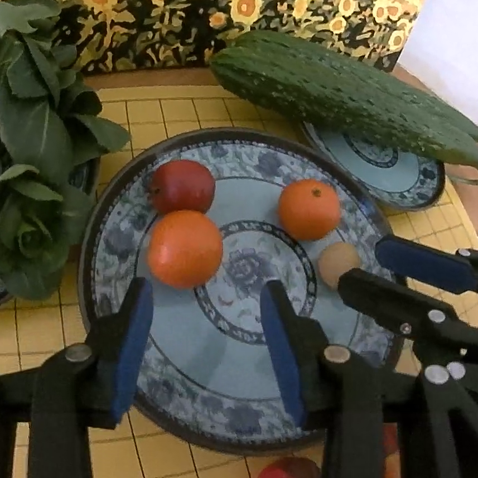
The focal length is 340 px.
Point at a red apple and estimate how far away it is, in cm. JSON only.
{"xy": [182, 186], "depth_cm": 15.8}
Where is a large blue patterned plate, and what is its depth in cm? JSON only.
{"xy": [218, 384], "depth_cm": 13.8}
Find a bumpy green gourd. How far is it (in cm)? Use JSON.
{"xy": [347, 102], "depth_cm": 19.7}
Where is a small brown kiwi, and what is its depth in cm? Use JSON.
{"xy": [337, 259], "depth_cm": 16.3}
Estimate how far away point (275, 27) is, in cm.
25.6
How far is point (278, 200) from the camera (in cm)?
19.9
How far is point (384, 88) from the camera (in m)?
0.222
